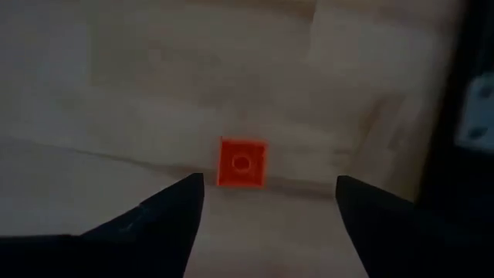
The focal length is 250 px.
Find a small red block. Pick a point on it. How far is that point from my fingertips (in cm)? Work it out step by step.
Where the fingertips would meet: at (273, 183), depth ≈ 10.9 cm
Small red block: at (242, 162), depth ≈ 17.2 cm
Ahead = object depth - fingertip depth = 17.2 - 10.9 = 6.3 cm
Right of the fingertips ≈ -1.5 cm
Down from the fingertips ≈ -0.3 cm
Straight-line distance = √(ahead² + right² + down²) = √(6.3² + (-1.5)² + (-0.3)²) = 6.5 cm
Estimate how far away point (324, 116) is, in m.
0.194
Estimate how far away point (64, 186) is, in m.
0.185
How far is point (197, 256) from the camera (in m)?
0.197
